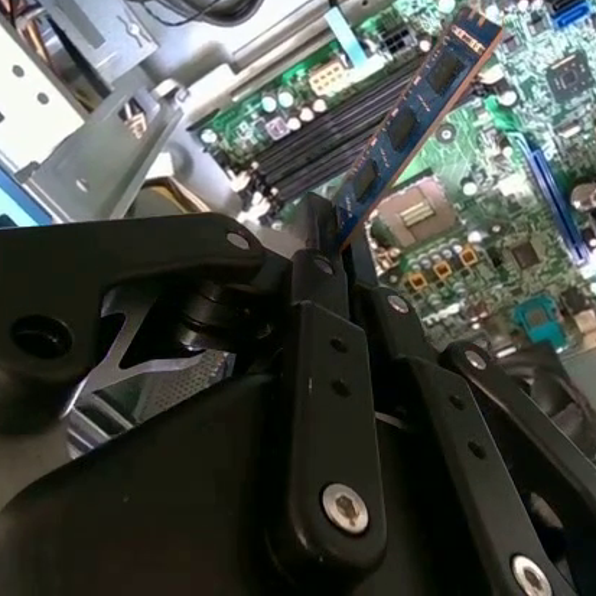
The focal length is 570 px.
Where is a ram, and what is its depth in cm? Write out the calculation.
Location: (422, 104)
Edge pixels: (339, 227), (485, 17)
Apparent size = √((485 - 339)² + (227 - 17)²) = 256 px
Actual size ≈ 5.7 cm
Depth = focal length · actual size / apparent size = 570 · 5.7 / 256 = 12.7 cm
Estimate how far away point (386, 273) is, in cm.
38.4
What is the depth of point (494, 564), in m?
0.062
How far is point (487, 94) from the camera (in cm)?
30.3
